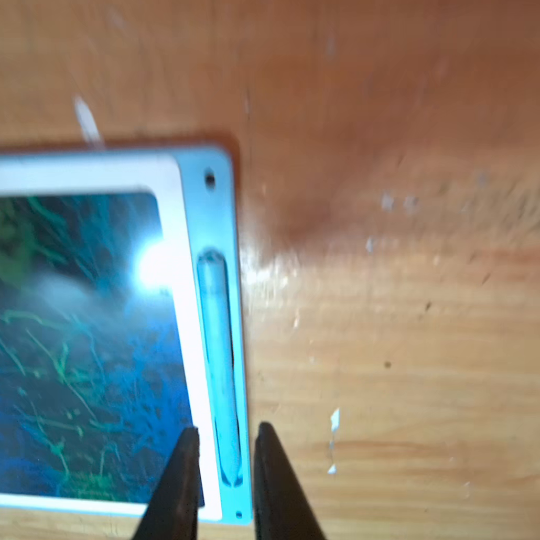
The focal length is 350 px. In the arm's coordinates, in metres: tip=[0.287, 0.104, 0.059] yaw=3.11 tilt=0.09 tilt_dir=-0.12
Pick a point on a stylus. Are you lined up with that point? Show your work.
Stylus: at (213, 276)
Going straight down, the gripper lands at: (243, 334)
Offset right in the picture ≈ -0.011 m
Offset up in the picture ≈ 0.025 m
Picture right, in the arm's axes = (cos(yaw), sin(yaw)) = (cos(3.11), sin(3.11)) = (-1.000, 0.032)
Picture up, in the arm's axes = (-sin(yaw), cos(yaw)) = (-0.032, -1.000)
Move = offset right * picture right + offset up * picture up = -0.011 * (-1.000, 0.032) + 0.025 * (-0.032, -1.000) = (0.010, -0.025) m
Goal = tip + move = (0.287, 0.104) + (0.010, -0.025) = (0.297, 0.079) m
Length of the move = sqrt(0.010^2 + (-0.025)^2) = 0.027 m
Lined up (within 0.02 m)? 0.027 >= 0.02, so no
